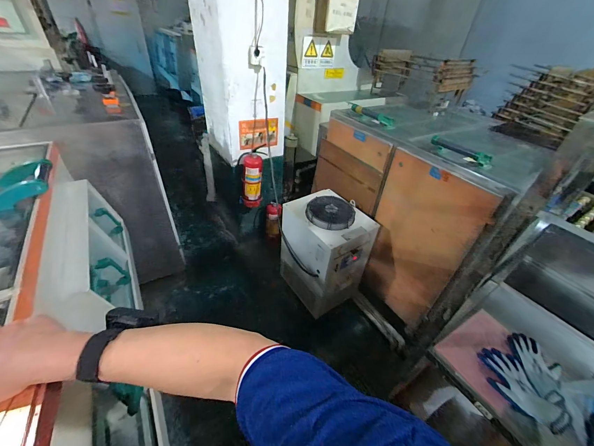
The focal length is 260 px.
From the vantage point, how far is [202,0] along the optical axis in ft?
4.79

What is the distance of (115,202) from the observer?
152.1 centimetres

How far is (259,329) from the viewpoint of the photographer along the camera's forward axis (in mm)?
2059

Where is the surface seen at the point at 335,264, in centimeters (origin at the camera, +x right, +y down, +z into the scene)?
(21.9, 23.8, 146.6)

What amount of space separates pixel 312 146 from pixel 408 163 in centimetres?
97.7

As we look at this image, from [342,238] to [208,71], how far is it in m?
1.43

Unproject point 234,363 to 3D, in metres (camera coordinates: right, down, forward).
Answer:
(-0.080, 0.180, 0.327)

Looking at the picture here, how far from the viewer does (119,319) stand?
37.3 centimetres

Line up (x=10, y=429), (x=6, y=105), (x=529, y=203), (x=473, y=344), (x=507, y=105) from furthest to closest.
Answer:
(x=507, y=105), (x=6, y=105), (x=473, y=344), (x=529, y=203), (x=10, y=429)

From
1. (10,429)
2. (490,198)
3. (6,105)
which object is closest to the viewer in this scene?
(10,429)

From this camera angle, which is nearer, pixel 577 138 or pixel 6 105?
pixel 577 138

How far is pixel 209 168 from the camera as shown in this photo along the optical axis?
7.764 ft

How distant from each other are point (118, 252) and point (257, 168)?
980 millimetres

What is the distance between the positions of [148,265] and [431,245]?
1.83 meters

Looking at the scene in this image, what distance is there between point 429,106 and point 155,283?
2.35 metres

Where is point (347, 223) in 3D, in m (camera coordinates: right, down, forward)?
(0.291, 0.002, 1.463)

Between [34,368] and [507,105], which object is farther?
[507,105]

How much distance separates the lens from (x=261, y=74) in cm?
162.5

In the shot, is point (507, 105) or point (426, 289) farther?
point (507, 105)

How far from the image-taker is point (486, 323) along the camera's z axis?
943mm

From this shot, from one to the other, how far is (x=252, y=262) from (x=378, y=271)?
4.001 feet

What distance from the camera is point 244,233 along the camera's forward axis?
2.38 metres

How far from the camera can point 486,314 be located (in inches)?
38.45
